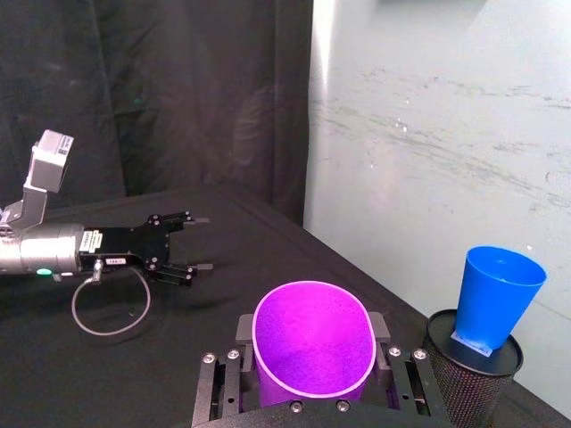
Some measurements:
the blue cup located at 498,309 length: 9.3 centimetres
the blue cup located at 498,309 camera depth: 30.0 centimetres
